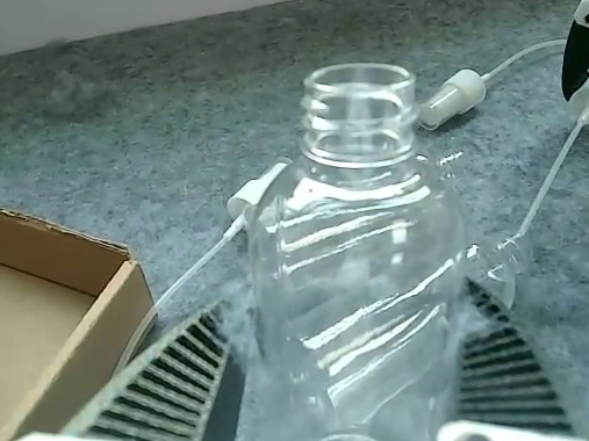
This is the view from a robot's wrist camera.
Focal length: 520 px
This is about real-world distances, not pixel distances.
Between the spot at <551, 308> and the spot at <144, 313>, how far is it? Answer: 17.1 centimetres
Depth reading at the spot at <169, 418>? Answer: 9.1 centimetres
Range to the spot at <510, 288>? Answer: 23.4 centimetres
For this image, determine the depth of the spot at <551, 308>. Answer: 22.7 centimetres
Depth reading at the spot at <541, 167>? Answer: 28.6 centimetres
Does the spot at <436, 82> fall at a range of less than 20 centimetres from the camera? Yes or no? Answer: no
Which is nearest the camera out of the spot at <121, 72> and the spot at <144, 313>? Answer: the spot at <144, 313>
